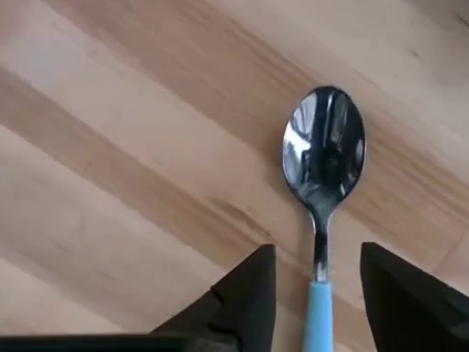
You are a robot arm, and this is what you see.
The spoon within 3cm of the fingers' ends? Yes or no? no
